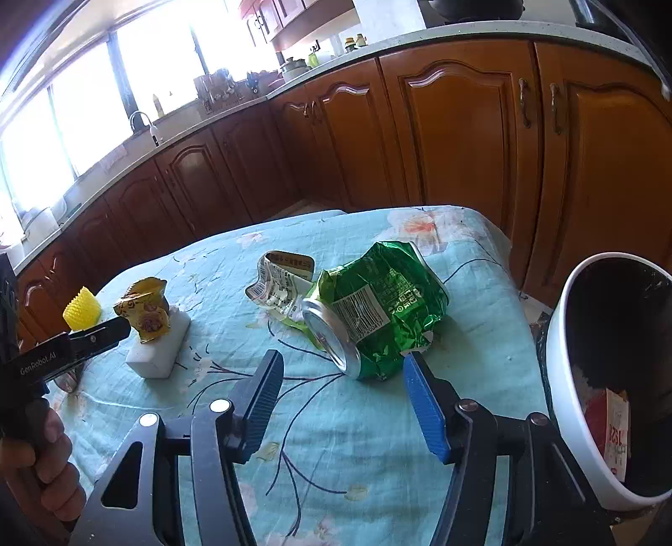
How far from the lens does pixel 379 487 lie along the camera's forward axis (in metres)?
0.101

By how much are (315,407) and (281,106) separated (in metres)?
1.417

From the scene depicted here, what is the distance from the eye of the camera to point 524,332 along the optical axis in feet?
0.445

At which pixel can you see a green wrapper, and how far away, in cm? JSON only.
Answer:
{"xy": [390, 302], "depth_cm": 15.9}

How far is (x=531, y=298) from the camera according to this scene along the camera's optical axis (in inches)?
24.64

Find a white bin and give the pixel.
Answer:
(563,398)

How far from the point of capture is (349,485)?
0.346ft

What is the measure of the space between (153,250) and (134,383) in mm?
1322

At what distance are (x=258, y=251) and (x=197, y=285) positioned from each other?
0.094 metres

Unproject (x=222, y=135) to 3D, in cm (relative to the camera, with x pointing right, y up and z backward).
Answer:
(-64.6, 82.9, -112.2)

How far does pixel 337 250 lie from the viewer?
0.869 ft

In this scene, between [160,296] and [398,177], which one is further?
[398,177]

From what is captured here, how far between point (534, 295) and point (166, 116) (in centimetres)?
219.9

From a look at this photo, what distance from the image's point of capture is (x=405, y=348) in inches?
5.81

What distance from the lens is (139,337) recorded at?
0.205 meters

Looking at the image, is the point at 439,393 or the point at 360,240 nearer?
the point at 439,393

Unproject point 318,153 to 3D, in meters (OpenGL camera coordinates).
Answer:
(-0.107, 0.642, -1.109)

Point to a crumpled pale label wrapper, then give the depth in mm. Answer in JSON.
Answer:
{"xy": [279, 288], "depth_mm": 219}

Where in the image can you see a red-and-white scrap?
(614,437)

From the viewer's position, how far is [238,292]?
0.259 metres

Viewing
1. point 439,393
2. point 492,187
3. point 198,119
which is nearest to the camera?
point 439,393

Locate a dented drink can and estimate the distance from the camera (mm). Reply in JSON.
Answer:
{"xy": [332, 335], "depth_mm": 136}
